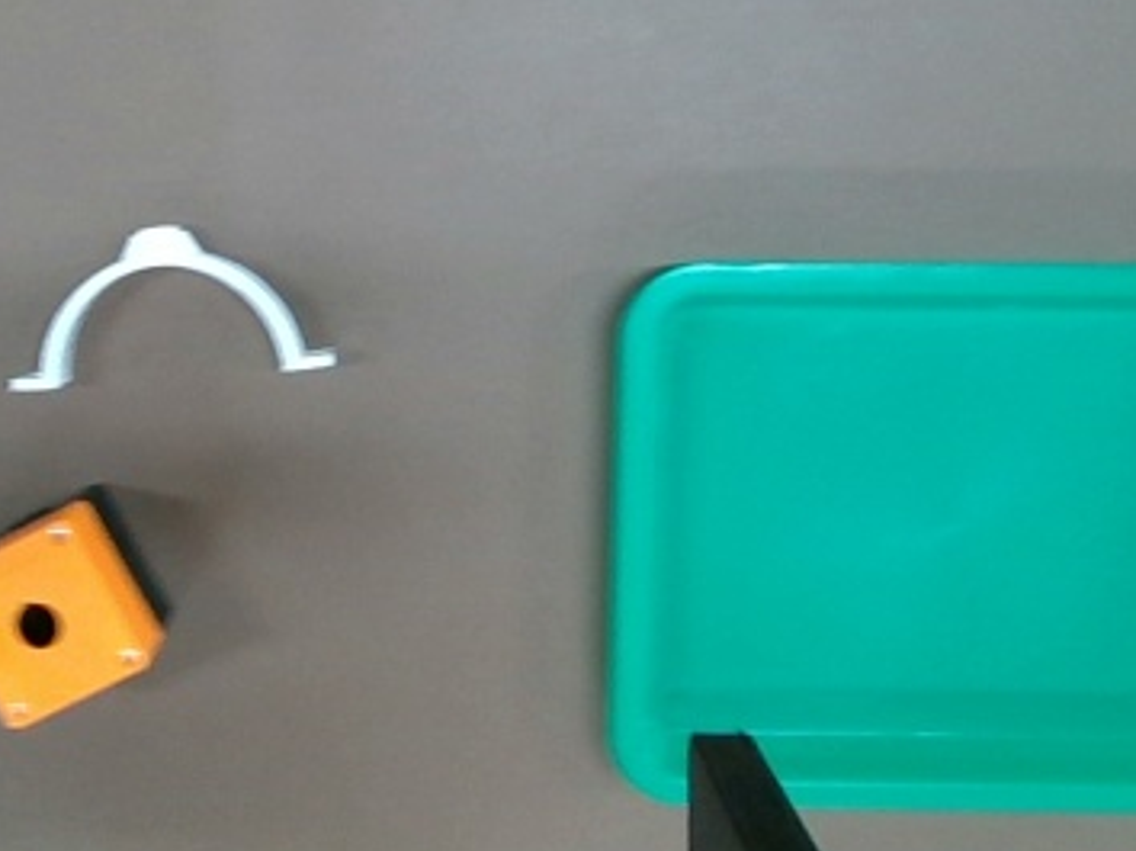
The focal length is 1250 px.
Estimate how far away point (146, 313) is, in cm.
60.0
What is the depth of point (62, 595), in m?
0.553
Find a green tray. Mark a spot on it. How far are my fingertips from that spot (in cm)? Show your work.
Where the fingertips would meet: pixel (323, 759), depth ≈ 16.4 cm
Green tray: pixel (980, 534), depth ≈ 60.1 cm
Forward = object depth - fingertip depth = 60.1 - 16.4 = 43.7 cm
Right of the fingertips ≈ 29.0 cm
Down from the fingertips ≈ 5.1 cm
Straight-line distance = √(forward² + right² + down²) = √(43.7² + 29.0² + 5.1²) = 52.7 cm
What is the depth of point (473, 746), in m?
0.625
